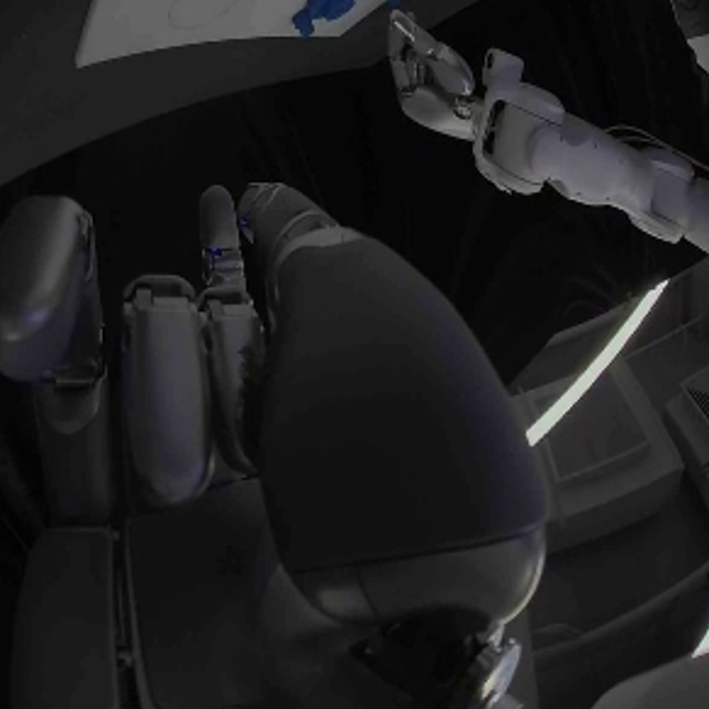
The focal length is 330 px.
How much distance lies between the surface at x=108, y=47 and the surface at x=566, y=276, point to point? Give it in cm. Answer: 147.6 centimetres
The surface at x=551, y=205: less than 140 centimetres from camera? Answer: Yes
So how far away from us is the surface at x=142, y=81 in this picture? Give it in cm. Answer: 21.4 centimetres
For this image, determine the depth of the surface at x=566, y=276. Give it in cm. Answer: 118.5 centimetres
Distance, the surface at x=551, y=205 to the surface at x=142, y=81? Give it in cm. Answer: 125.1 centimetres
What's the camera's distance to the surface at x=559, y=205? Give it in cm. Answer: 104.1 centimetres
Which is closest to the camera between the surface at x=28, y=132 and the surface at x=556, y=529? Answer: The surface at x=28, y=132
